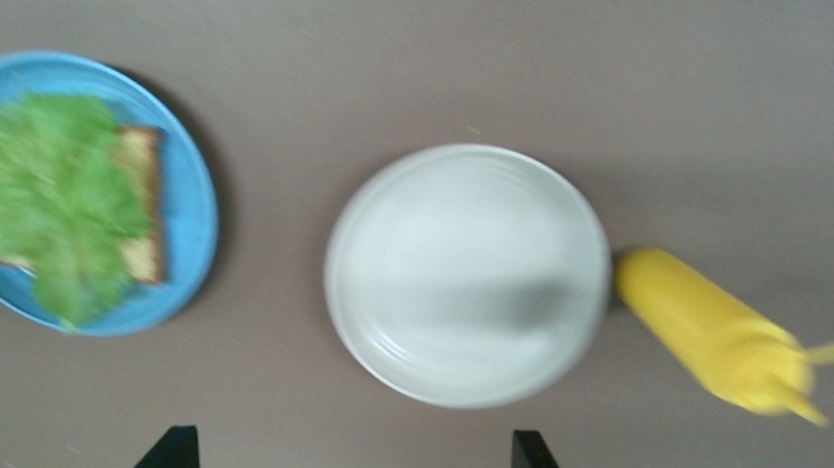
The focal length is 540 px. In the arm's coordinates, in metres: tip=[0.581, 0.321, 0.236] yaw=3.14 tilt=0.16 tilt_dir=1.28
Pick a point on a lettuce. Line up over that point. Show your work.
Lettuce: pixel (58, 207)
Going straight down, the gripper lands at: (391, 247)
Gap right in the picture: about -0.223 m
Gap up in the picture: about 0.036 m
Picture right, in the arm's axes = (cos(yaw), sin(yaw)) = (cos(3.14), sin(3.14)) = (-1.000, 0.002)
Picture up, in the arm's axes = (-sin(yaw), cos(yaw)) = (-0.002, -1.000)
Move = gap right * picture right + gap up * picture up = -0.223 * (-1.000, 0.002) + 0.036 * (-0.002, -1.000) = (0.223, -0.036) m
Goal = tip + move = (0.581, 0.321) + (0.223, -0.036) = (0.804, 0.285) m
Length of the move = sqrt(0.223^2 + (-0.036)^2) = 0.226 m
Lined up before the move (within 0.02 m)? 0.226 >= 0.02, so no
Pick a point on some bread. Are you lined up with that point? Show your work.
Bread: pixel (136, 155)
Going straight down, the gripper lands at: (391, 247)
Gap right in the picture: about -0.170 m
Gap up in the picture: about 0.069 m
Picture right, in the arm's axes = (cos(yaw), sin(yaw)) = (cos(3.14), sin(3.14)) = (-1.000, 0.002)
Picture up, in the arm's axes = (-sin(yaw), cos(yaw)) = (-0.002, -1.000)
Move = gap right * picture right + gap up * picture up = -0.170 * (-1.000, 0.002) + 0.069 * (-0.002, -1.000) = (0.170, -0.069) m
Goal = tip + move = (0.581, 0.321) + (0.170, -0.069) = (0.751, 0.252) m
Length of the move = sqrt(0.170^2 + (-0.069)^2) = 0.183 m
Lined up (within 0.02 m)? 0.183 >= 0.02, so no
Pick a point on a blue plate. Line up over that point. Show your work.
Blue plate: pixel (0, 79)
Going straight down, the gripper lands at: (391, 247)
Gap right in the picture: about -0.271 m
Gap up in the picture: about 0.121 m
Picture right, in the arm's axes = (cos(yaw), sin(yaw)) = (cos(3.14), sin(3.14)) = (-1.000, 0.002)
Picture up, in the arm's axes = (-sin(yaw), cos(yaw)) = (-0.002, -1.000)
Move = gap right * picture right + gap up * picture up = -0.271 * (-1.000, 0.002) + 0.121 * (-0.002, -1.000) = (0.271, -0.122) m
Goal = tip + move = (0.581, 0.321) + (0.271, -0.122) = (0.852, 0.199) m
Length of the move = sqrt(0.271^2 + (-0.122)^2) = 0.297 m
Lined up before the move (within 0.02 m)? 0.297 >= 0.02, so no
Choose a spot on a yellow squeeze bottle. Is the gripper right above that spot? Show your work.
Yellow squeeze bottle: pixel (743, 356)
Going straight down, the gripper lands at: (391, 247)
Gap right in the picture: about 0.187 m
Gap up in the picture: about -0.029 m
Picture right, in the arm's axes = (cos(yaw), sin(yaw)) = (cos(3.14), sin(3.14)) = (-1.000, 0.002)
Picture up, in the arm's axes = (-sin(yaw), cos(yaw)) = (-0.002, -1.000)
Move = gap right * picture right + gap up * picture up = 0.187 * (-1.000, 0.002) + (-0.029) * (-0.002, -1.000) = (-0.187, 0.029) m
Goal = tip + move = (0.581, 0.321) + (-0.187, 0.029) = (0.394, 0.350) m
Length of the move = sqrt((-0.187)^2 + 0.029^2) = 0.189 m
Lined up (within 0.02 m)? 0.189 >= 0.02, so no
